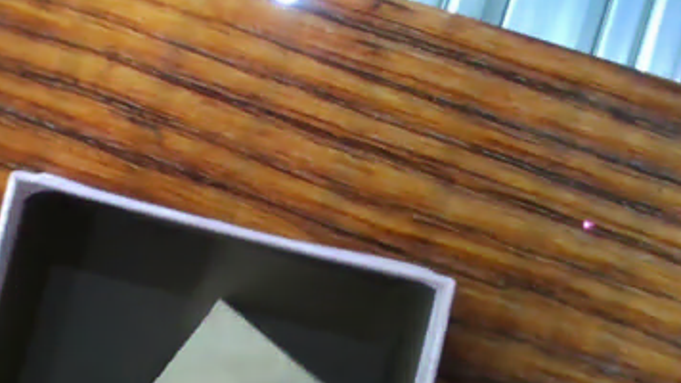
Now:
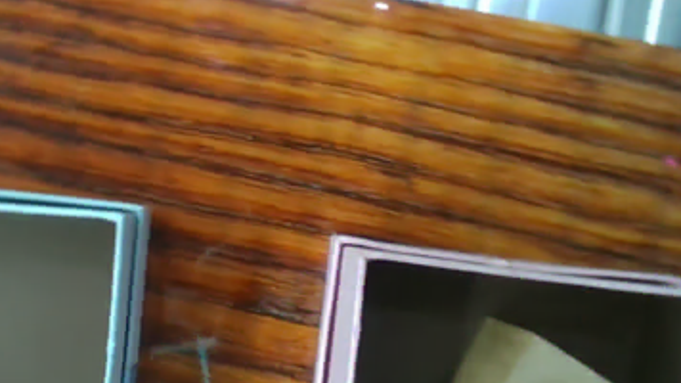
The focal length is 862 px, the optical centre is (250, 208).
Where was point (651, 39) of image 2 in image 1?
[453, 6]
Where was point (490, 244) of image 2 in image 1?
[241, 216]
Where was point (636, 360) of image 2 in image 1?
[387, 370]
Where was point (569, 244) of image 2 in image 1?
[331, 227]
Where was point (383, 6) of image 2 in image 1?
out of view
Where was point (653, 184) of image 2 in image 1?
[435, 171]
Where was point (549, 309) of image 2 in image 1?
[296, 297]
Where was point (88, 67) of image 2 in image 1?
out of view
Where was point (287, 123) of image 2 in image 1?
[28, 50]
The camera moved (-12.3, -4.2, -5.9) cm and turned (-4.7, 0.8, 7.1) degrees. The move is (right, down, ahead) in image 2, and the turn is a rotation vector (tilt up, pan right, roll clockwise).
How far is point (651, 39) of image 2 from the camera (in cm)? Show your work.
Match in image 1: (453, 6)
Lens distortion: small
Corrected for the turn = (453, 6) rotated by (4.7, -0.8, -7.1) degrees = (414, -93)
Shift in x = 414 - 651 = -237 px
Pixels from centre = 414 - 250 = 164 px
Depth = (focal length × move right - pixels from centre × move ahead) / shift = (862 × (-12.3) - 164 × (-5.9)) / (-237) = (-10602.6 - (-967.6)) / (-237) = -9635 / (-237) = 40.7 cm
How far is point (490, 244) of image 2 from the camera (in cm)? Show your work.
Match in image 1: (241, 216)
Lens distortion: small
Corrected for the turn = (241, 216) rotated by (4.7, -0.8, -7.1) degrees = (226, 147)
Shift in x = 226 - 490 = -264 px
Pixels from centre = 226 - 250 = -24 px
Depth = (focal length × move right - pixels from centre × move ahead) / shift = (862 × (-12.3) - (-24) × (-5.9)) / (-264) = (-10602.6 - 141.6) / (-264) = -10744.2 / (-264) = 40.7 cm
